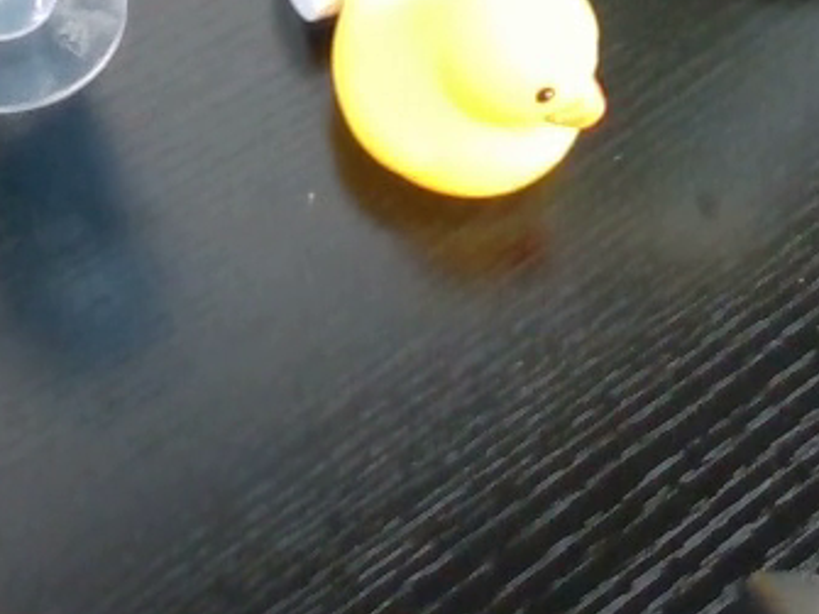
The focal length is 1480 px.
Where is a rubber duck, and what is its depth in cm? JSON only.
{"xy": [463, 69], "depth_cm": 26.6}
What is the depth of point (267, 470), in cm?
25.9
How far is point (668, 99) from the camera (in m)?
0.30
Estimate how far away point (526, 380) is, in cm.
27.0
